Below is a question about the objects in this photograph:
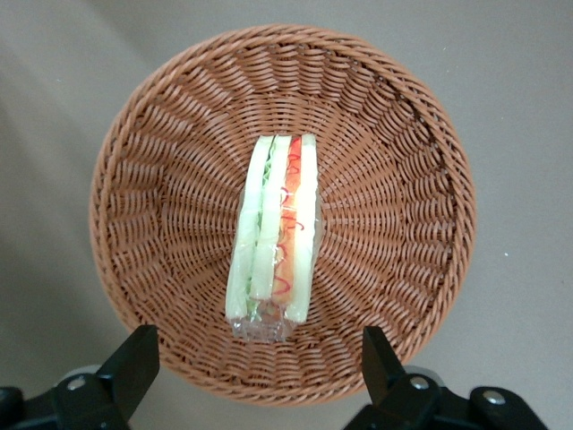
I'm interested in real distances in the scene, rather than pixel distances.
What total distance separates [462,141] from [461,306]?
15.4 cm

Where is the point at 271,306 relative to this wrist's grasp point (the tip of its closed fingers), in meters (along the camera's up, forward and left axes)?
(0.003, 0.032, -0.002)

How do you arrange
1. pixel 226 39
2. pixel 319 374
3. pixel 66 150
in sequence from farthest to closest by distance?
1. pixel 66 150
2. pixel 319 374
3. pixel 226 39

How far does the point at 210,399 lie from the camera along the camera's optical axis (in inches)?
13.40

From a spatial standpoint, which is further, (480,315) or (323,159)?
(480,315)

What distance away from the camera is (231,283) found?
200 mm

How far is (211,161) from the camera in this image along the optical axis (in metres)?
0.302

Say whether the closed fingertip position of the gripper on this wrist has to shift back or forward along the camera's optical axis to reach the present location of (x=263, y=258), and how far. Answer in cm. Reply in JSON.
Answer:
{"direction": "forward", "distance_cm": 4.6}

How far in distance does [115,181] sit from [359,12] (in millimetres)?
247

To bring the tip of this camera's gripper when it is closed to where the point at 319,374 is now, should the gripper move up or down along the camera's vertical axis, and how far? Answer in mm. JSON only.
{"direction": "down", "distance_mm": 77}

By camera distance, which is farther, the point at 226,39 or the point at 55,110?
the point at 55,110

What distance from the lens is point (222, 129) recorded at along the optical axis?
297 millimetres

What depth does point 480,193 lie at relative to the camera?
316 mm

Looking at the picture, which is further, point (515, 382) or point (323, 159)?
point (515, 382)

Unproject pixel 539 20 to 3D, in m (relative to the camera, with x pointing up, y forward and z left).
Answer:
(0.172, 0.299, -0.216)

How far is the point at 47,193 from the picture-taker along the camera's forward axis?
316 mm

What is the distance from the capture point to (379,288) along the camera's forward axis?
0.312 meters

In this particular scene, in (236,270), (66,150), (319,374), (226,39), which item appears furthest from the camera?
(66,150)

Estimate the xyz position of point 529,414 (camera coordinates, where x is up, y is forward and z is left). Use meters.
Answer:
(-0.050, 0.090, -0.062)

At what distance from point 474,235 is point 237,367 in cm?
21.9

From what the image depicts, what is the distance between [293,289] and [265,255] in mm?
27

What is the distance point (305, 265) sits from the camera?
21.2 centimetres

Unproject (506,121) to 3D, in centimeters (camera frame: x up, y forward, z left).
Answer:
(8.8, 30.9, -19.5)

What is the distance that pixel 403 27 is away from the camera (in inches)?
11.79

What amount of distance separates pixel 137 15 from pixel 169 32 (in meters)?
0.031

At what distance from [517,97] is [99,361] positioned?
460mm

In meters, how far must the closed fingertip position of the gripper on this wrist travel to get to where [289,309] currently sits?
0.036
